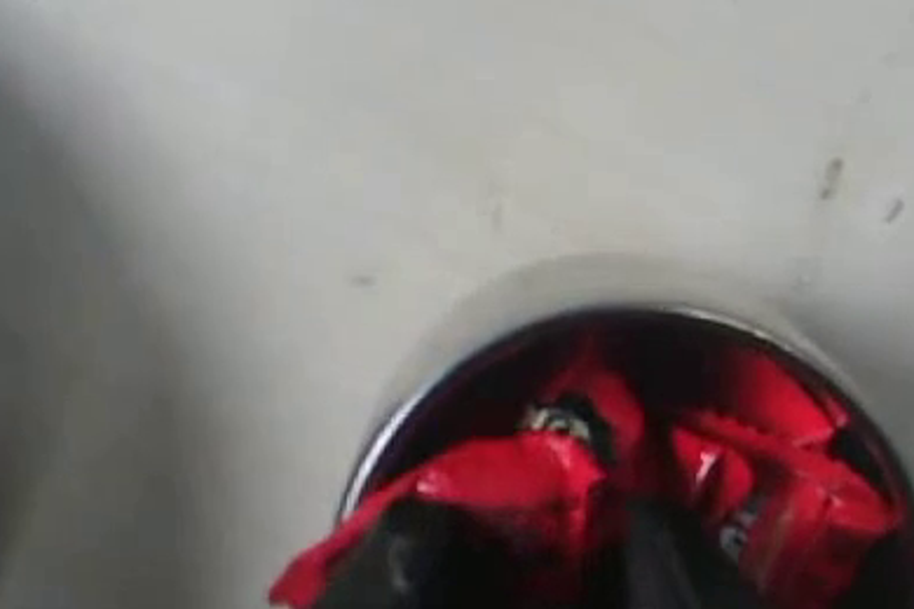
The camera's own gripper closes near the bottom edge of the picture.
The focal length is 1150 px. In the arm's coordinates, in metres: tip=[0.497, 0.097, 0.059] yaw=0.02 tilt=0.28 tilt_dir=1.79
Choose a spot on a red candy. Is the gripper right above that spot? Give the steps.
Red candy: at (516, 476)
Going straight down, the gripper lands at: (541, 581)
Error right in the image ≈ -0.003 m
Error up in the image ≈ 0.012 m
Image right, in the arm's axes = (cos(yaw), sin(yaw)) = (cos(0.02), sin(0.02)) = (1.000, 0.020)
Image up, in the arm's axes = (-sin(yaw), cos(yaw)) = (-0.020, 1.000)
Move = error right · image right + error up · image up = -0.003 · (1.000, 0.020) + 0.012 · (-0.020, 1.000) = (-0.003, 0.012) m
New position = tip + move = (0.497, 0.097) + (-0.003, 0.012) = (0.494, 0.109) m
Distance to move = √((-0.003)² + 0.012²) = 0.012 m
Lined up (within 0.02 m)? 0.012 < 0.02, so yes
